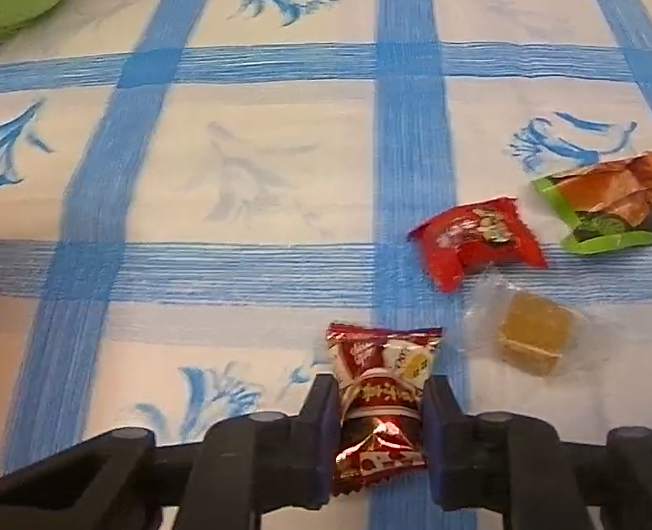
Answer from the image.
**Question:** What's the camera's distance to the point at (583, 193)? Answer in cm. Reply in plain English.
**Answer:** Around 19.3 cm.

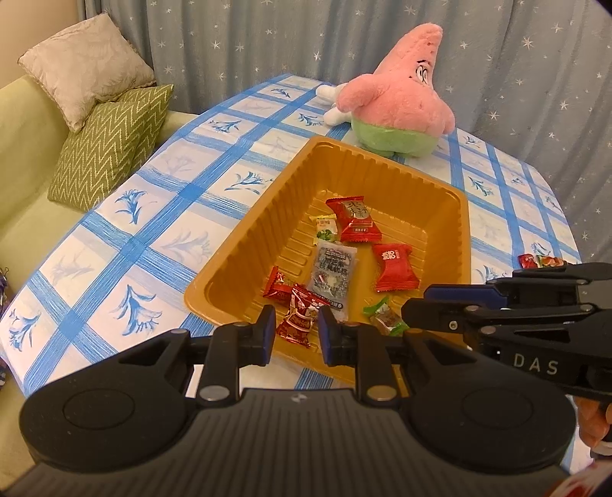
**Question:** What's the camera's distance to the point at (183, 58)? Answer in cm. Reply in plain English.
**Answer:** Around 82.1 cm.

